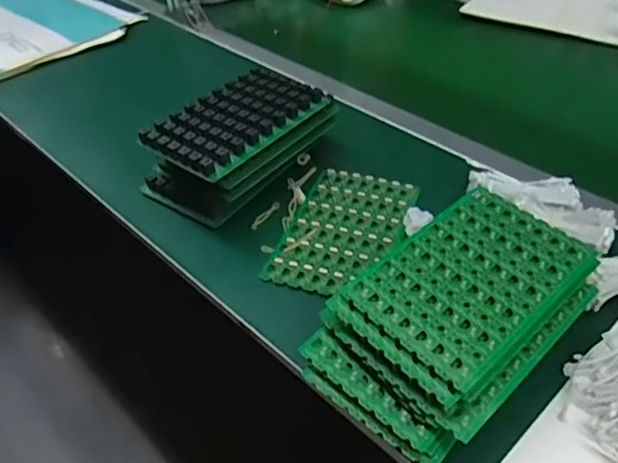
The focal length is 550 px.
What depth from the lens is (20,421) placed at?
47.55 inches

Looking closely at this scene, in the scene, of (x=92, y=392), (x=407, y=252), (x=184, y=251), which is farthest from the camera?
(x=92, y=392)

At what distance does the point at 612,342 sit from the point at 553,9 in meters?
0.746

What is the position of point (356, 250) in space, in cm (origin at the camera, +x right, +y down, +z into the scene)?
(4.9, 1.9, 56.1)

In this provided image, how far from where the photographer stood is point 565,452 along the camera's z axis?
40.5 cm

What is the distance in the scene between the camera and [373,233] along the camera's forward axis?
1.885 feet

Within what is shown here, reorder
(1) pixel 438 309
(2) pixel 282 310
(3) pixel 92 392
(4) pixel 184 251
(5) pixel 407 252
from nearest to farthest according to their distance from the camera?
1. (1) pixel 438 309
2. (5) pixel 407 252
3. (2) pixel 282 310
4. (4) pixel 184 251
5. (3) pixel 92 392

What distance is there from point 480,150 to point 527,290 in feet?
0.977

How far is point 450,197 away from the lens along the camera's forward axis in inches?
25.43

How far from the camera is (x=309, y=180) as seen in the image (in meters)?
0.647

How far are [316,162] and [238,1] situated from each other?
0.526 meters

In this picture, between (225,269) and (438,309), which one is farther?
(225,269)

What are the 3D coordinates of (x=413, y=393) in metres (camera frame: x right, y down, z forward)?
(0.074, 0.116, 0.386)

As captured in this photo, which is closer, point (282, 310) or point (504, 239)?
point (504, 239)

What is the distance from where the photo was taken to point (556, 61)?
97.4cm

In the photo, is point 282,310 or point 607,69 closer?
point 282,310

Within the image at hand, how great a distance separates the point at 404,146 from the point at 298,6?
52.2 centimetres

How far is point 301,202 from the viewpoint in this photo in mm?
620

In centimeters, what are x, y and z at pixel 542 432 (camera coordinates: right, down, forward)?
(18.4, 15.9, 42.0)

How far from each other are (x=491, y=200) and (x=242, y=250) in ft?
0.830

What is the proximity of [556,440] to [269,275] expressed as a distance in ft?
0.954

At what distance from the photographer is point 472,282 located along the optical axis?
1.403 feet

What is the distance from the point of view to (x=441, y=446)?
1.242 feet
